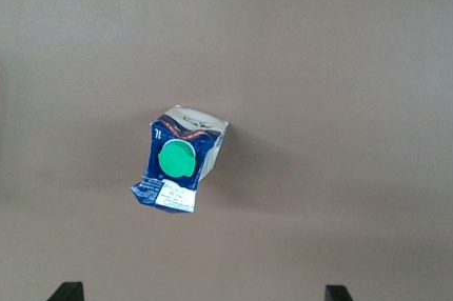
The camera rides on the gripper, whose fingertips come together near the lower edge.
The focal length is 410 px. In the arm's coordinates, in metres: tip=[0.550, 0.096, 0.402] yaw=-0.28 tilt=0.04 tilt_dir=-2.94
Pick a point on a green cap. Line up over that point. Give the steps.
Green cap: pixel (177, 155)
Where the gripper would land: (234, 151)
Gap right in the picture ~ -0.044 m
Gap up in the picture ~ 0.027 m
Picture right, in the arm's axes = (cos(yaw), sin(yaw)) = (cos(-0.28), sin(-0.28)) = (0.961, -0.276)
Picture up, in the arm's axes = (-sin(yaw), cos(yaw)) = (0.276, 0.961)
Move = gap right * picture right + gap up * picture up = -0.044 * (0.961, -0.276) + 0.027 * (0.276, 0.961) = (-0.035, 0.038) m
Target = tip + move = (0.550, 0.096) + (-0.035, 0.038) = (0.515, 0.134) m
Distance to move = sqrt((-0.035)**2 + 0.038**2) = 0.052 m
Lined up already (within 0.02 m)? 0.052 >= 0.02, so no
